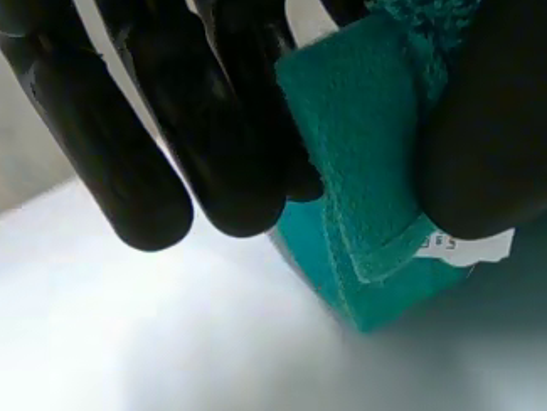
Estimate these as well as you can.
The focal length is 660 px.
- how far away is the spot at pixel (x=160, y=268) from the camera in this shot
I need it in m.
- About 0.320 metres.
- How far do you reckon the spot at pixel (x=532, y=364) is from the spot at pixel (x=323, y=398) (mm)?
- Straight line: 60 millimetres.
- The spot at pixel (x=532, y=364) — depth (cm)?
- 17.0 centimetres.
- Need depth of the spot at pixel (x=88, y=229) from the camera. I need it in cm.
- About 41.9 centimetres from the camera.
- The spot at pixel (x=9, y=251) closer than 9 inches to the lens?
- No
